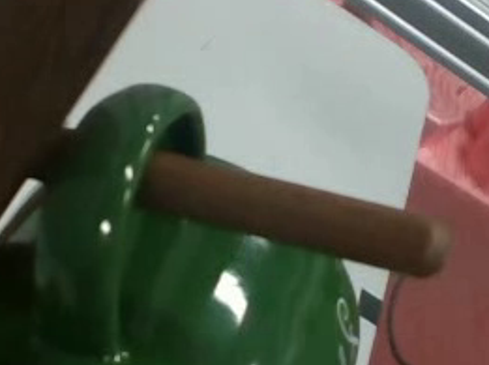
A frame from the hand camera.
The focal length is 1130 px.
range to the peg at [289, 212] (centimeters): 17.0
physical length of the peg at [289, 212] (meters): 0.048
